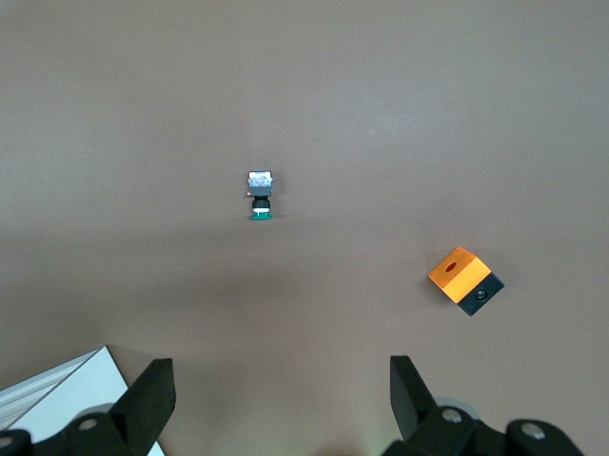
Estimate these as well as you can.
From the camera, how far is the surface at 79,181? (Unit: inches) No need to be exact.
Around 25 in
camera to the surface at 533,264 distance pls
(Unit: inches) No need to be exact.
Around 25 in
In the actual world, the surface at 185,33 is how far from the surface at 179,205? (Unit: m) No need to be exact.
Around 0.27 m
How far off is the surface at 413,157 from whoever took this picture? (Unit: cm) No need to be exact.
Around 60 cm
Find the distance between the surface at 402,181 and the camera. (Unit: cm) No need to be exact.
Around 61 cm
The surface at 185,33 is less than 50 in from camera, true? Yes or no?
Yes
